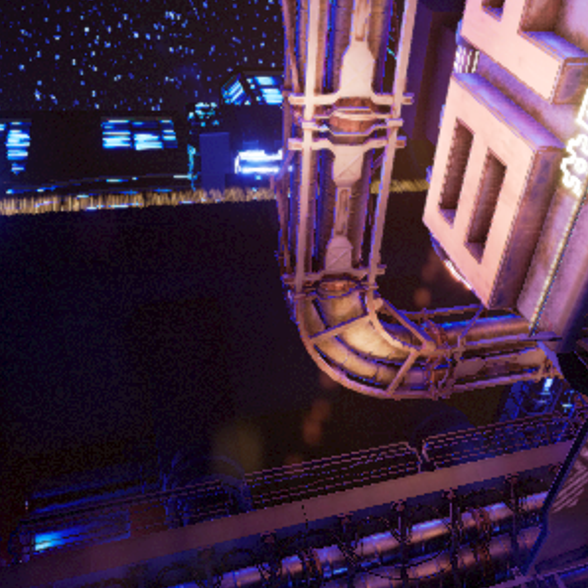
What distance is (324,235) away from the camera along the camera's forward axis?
17978 millimetres

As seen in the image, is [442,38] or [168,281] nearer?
[442,38]

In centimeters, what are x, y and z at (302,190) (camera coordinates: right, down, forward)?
(33, -252, 1600)

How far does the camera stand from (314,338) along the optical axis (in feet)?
63.0

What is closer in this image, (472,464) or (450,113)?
(450,113)

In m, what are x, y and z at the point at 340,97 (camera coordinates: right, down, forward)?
(1.22, -4.65, 15.43)

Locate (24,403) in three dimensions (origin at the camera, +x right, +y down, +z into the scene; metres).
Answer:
(-29.88, 12.79, 76.33)

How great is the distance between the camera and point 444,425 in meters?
62.5

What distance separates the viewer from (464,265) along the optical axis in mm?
12668

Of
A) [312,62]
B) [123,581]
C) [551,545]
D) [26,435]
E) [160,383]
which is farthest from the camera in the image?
[26,435]

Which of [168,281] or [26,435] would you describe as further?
[26,435]

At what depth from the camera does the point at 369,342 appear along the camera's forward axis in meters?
20.6

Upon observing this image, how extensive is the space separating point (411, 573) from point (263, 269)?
57.8 m

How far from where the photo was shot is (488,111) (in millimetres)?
11223

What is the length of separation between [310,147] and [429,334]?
357 inches

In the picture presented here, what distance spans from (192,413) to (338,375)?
2027 inches

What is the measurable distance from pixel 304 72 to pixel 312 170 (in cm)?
259

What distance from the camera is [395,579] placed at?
15.2 metres

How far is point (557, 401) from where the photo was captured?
28.1 m

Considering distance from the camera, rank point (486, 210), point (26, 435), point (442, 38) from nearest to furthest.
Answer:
point (486, 210)
point (442, 38)
point (26, 435)

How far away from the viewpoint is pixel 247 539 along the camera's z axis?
1551 centimetres

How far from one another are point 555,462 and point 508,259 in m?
9.01

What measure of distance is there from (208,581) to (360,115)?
11.7 meters
